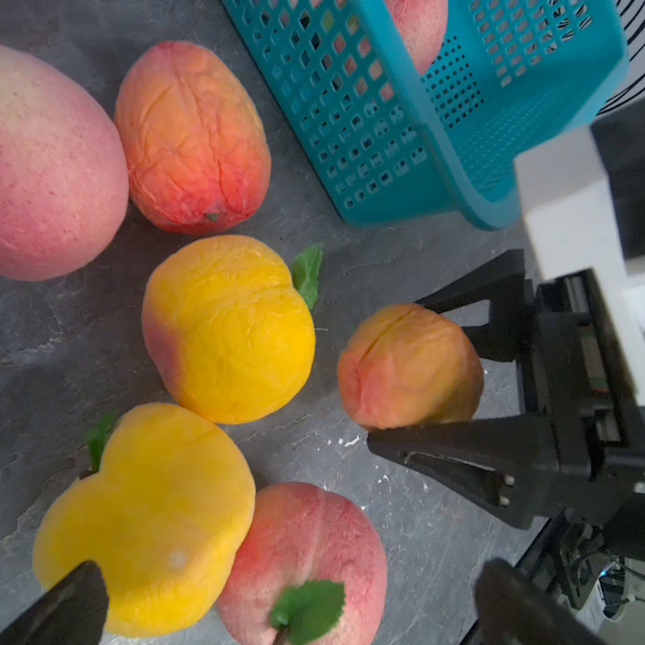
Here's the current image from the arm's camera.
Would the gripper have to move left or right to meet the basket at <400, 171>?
Aligning the TCP with the basket requires a shift to the right.
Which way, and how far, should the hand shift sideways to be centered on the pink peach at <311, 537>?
Taken left-right from the claw, the pink peach at <311, 537> is located 0.009m to the right.
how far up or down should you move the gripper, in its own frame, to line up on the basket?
In the wrist view, the vertical jog that puts the tool tip in line with the basket is 0.075m up.
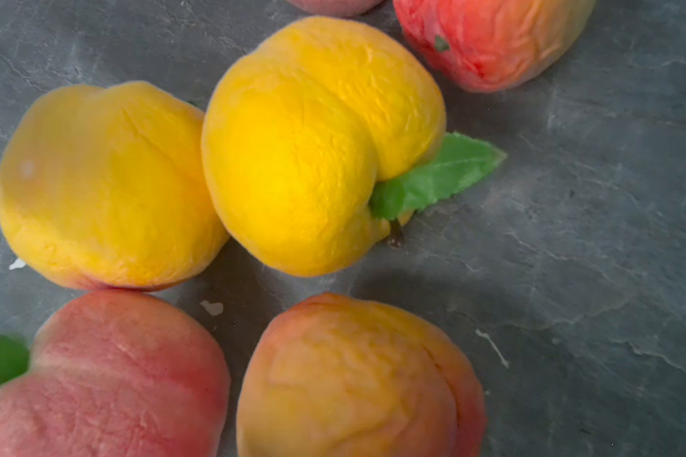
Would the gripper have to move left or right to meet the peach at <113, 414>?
Aligning the TCP with the peach at <113, 414> requires a shift to the left.
